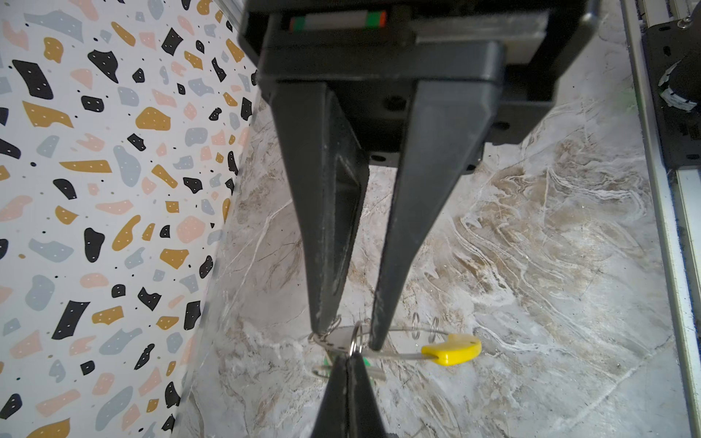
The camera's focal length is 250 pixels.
Find the distance between point (x=226, y=43) and the camera.
A. 33.1 cm B. 60.4 cm
B

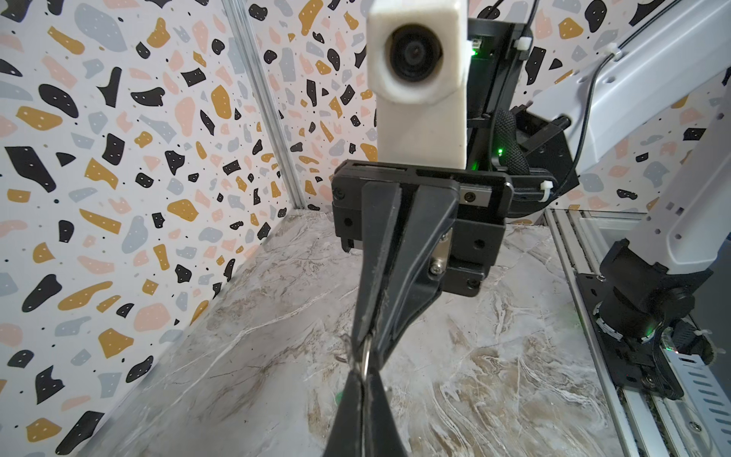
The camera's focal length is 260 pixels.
Find the distance between point (x=439, y=66) and the camera.
A. 19.8 cm B. 9.9 cm C. 14.0 cm
B

